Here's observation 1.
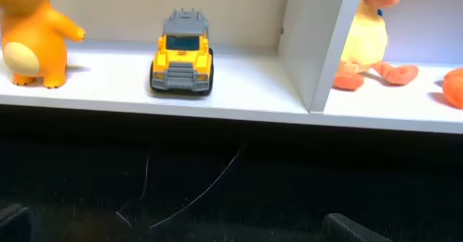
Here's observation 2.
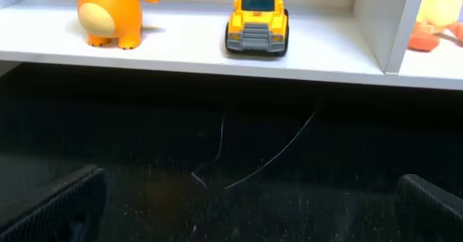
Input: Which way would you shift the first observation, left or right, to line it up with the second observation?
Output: right
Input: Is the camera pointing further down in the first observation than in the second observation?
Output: no
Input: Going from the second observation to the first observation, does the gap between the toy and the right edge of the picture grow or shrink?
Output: grow
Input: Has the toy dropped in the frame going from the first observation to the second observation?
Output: no
